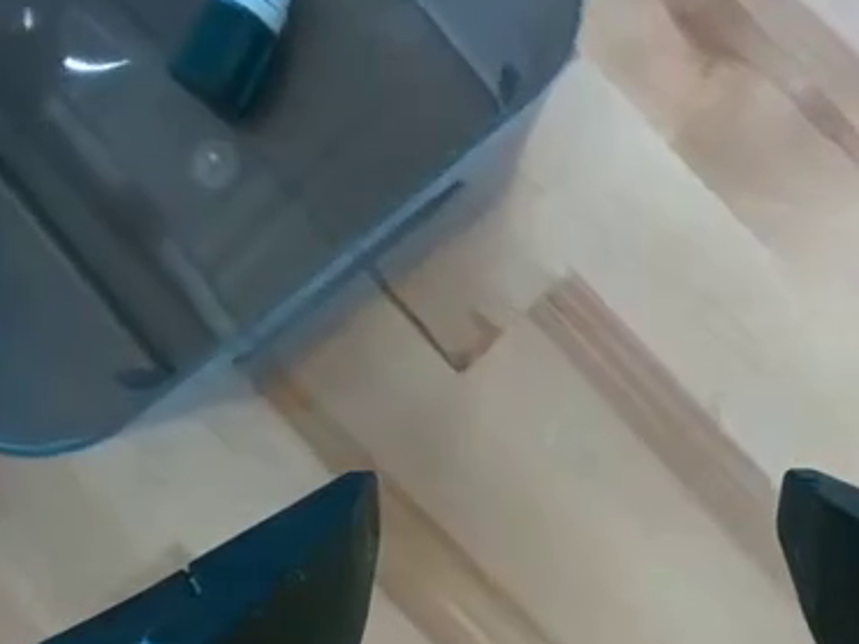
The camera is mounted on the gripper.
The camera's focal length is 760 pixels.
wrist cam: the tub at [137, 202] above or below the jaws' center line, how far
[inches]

It's 1.2 inches up.

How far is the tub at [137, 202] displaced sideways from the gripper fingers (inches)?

From here, 4.7 inches left.

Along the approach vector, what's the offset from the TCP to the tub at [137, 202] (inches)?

About 4.7 inches, forward only.

